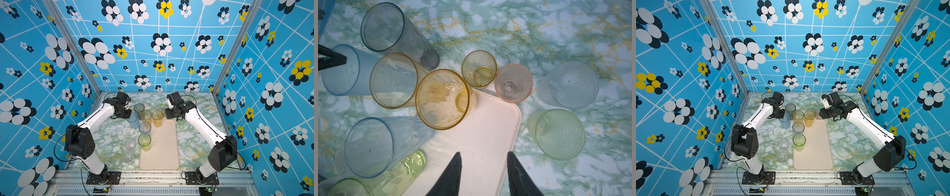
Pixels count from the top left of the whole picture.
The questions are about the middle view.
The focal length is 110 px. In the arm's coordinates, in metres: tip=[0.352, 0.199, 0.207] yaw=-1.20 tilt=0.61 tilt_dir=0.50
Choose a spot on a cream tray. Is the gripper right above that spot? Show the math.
Cream tray: at (481, 135)
Going straight down, the gripper lands at: (489, 126)
Offset right in the image: about -0.021 m
Offset up in the image: about -0.023 m
Image right, in the arm's axes = (cos(yaw), sin(yaw)) = (cos(-1.20), sin(-1.20)) = (0.362, -0.932)
Image up, in the arm's axes = (-sin(yaw), cos(yaw)) = (0.932, 0.362)
Move = offset right * image right + offset up * image up = -0.021 * (0.362, -0.932) + (-0.023) * (0.932, 0.362) = (-0.029, 0.011) m
Target = tip + move = (0.352, 0.199) + (-0.029, 0.011) = (0.323, 0.210) m
Length of the move = sqrt((-0.029)^2 + 0.011^2) = 0.031 m
Lined up (within 0.02 m)? 0.031 >= 0.02, so no
